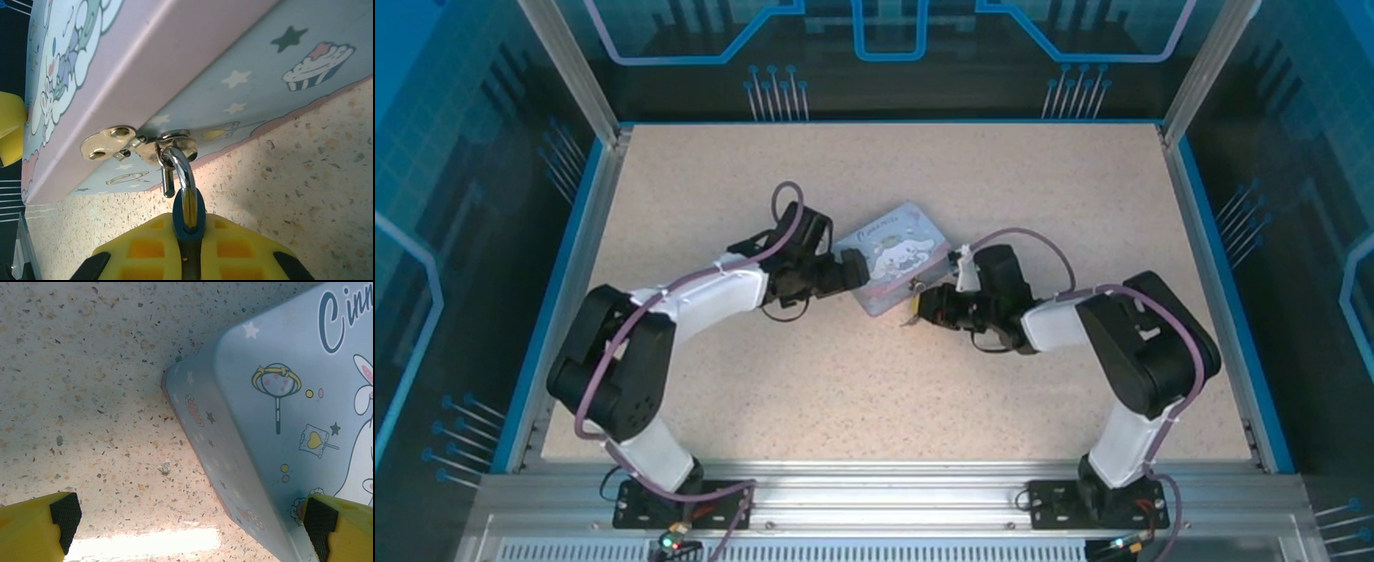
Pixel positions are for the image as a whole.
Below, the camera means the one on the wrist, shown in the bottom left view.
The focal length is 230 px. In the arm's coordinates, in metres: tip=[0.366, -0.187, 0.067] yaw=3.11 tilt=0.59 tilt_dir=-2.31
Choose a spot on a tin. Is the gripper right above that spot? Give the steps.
Tin: at (273, 427)
Where the gripper would land: (155, 472)
Gap right in the picture ≈ 0.024 m
Gap up in the picture ≈ 0.032 m
Picture right, in the arm's axes = (cos(yaw), sin(yaw)) = (cos(3.11), sin(3.11)) = (-1.000, 0.032)
Picture up, in the arm's axes = (-sin(yaw), cos(yaw)) = (-0.032, -1.000)
Move = gap right * picture right + gap up * picture up = 0.024 * (-1.000, 0.032) + 0.032 * (-0.032, -1.000) = (-0.025, -0.031) m
Target = tip + move = (0.366, -0.187) + (-0.025, -0.031) = (0.341, -0.218) m
Distance to move = sqrt((-0.025)^2 + (-0.031)^2) = 0.040 m
Lined up (within 0.02 m)? 0.040 >= 0.02, so no
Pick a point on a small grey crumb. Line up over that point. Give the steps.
Small grey crumb: at (165, 468)
Where the gripper would land: (155, 472)
Gap right in the picture ≈ 0.007 m
Gap up in the picture ≈ 0.001 m
Picture right, in the arm's axes = (cos(yaw), sin(yaw)) = (cos(3.11), sin(3.11)) = (-1.000, 0.032)
Picture up, in the arm's axes = (-sin(yaw), cos(yaw)) = (-0.032, -1.000)
Move = gap right * picture right + gap up * picture up = 0.007 * (-1.000, 0.032) + 0.001 * (-0.032, -1.000) = (-0.007, -0.001) m
Target = tip + move = (0.366, -0.187) + (-0.007, -0.001) = (0.359, -0.188) m
Distance to move = sqrt((-0.007)^2 + (-0.001)^2) = 0.007 m
Already lined up (within 0.02 m)? 0.007 < 0.02, so yes
